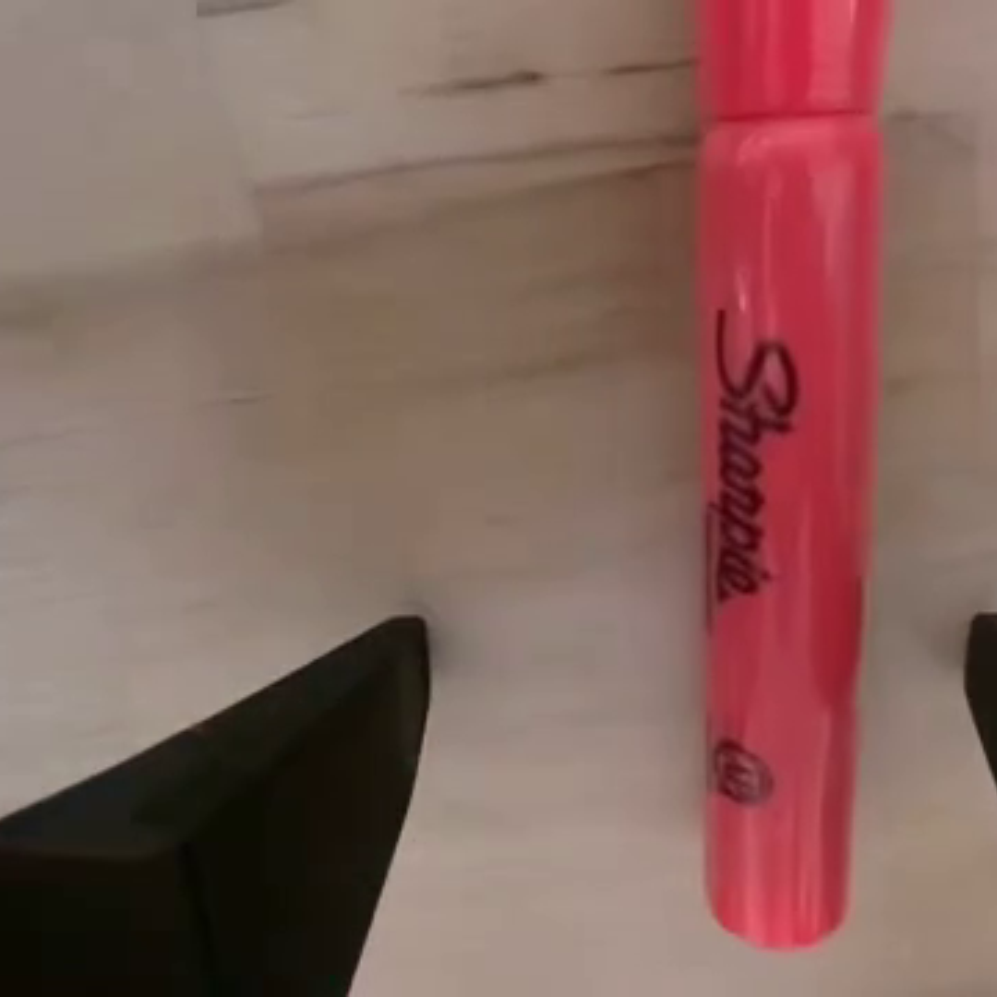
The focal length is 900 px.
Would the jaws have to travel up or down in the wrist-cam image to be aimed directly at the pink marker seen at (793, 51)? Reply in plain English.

From the wrist cam's viewpoint, getting the tool on the pink marker means going up.

